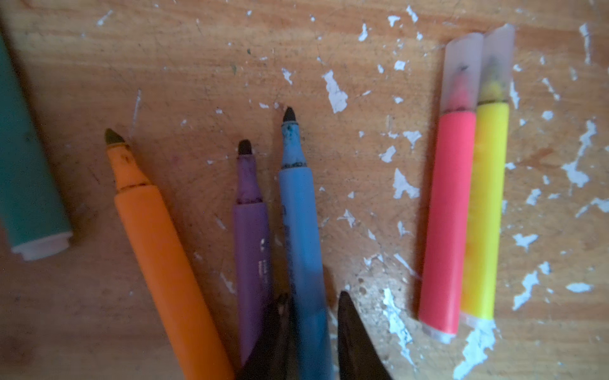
Scanning the camera image from right to left, does the orange marker pen near (x=172, y=284) show up later than the gripper?
yes

If a pan meant to centre the orange marker pen near (x=172, y=284) went the right way but far too far, which edge of the view would the orange marker pen near (x=172, y=284) drift toward, left or right?
right

Suppose the image were accidentally flipped horizontally. Would the purple marker pen near (x=252, y=244) then show up to the right or left of the pink pen near (x=445, y=248)?
right

If you subtract the horizontal image position of the pink pen near (x=445, y=248) from that of the blue pen near (x=303, y=247), measured from the left edge, is the result positive?
no

